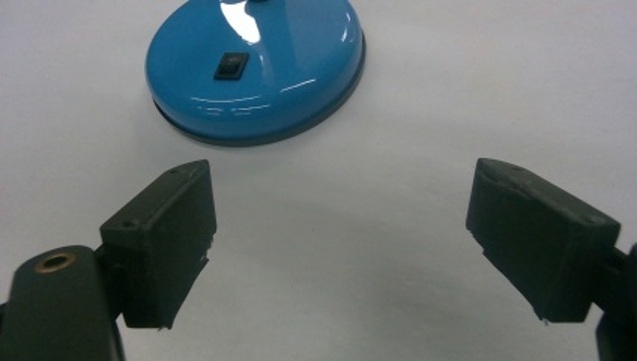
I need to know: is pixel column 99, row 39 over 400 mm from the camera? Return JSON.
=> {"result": false}
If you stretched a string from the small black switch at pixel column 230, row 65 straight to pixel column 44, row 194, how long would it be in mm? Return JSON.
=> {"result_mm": 130}
